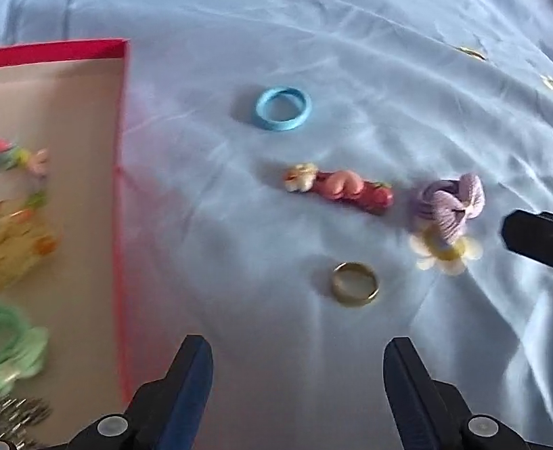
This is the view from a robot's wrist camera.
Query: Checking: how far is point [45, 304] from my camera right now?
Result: 16.0 cm
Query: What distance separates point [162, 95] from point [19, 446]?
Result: 22.0 cm
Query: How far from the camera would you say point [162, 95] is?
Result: 26.0 cm
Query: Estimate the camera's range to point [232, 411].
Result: 14.8 cm
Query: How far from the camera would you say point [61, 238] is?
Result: 18.0 cm
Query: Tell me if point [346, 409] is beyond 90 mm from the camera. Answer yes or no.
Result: yes
